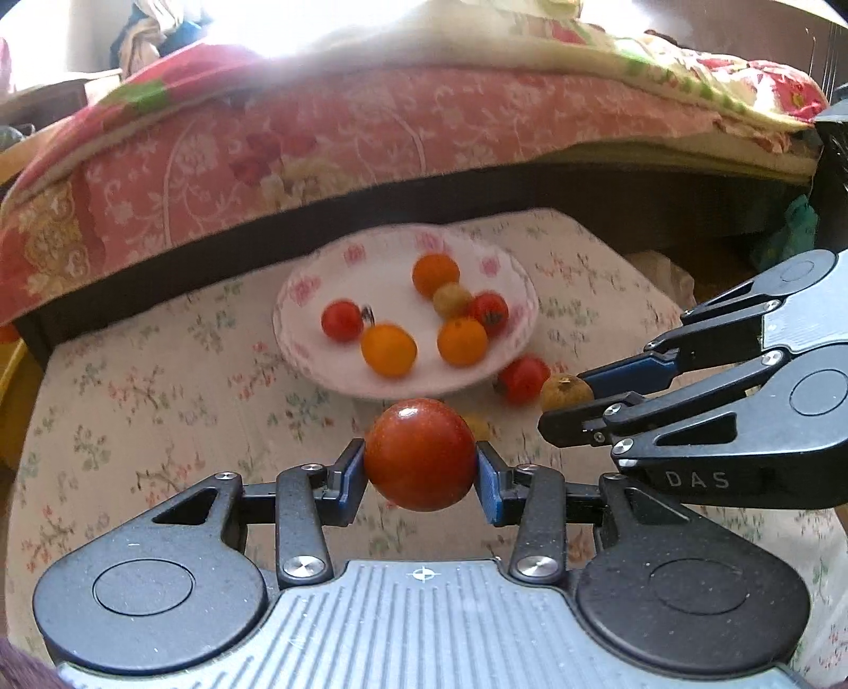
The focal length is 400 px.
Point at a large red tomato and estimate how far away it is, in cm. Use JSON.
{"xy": [420, 460], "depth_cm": 12.6}
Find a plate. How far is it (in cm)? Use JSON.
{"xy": [509, 276], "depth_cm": 28.9}
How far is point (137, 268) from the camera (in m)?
0.29
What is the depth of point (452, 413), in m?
0.14
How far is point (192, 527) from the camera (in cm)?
6.7
